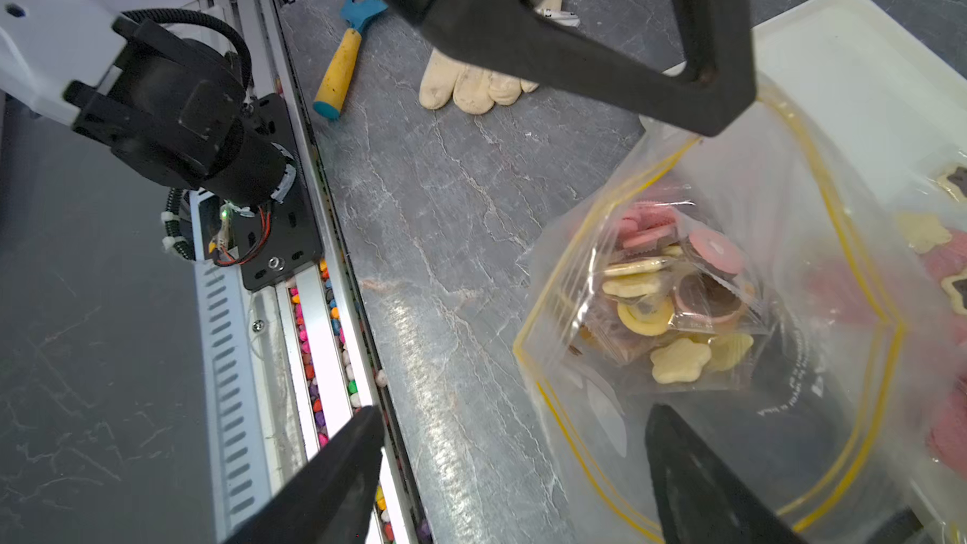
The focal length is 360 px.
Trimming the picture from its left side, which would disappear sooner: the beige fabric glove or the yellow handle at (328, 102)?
the yellow handle
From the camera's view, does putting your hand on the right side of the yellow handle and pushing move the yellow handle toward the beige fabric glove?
no
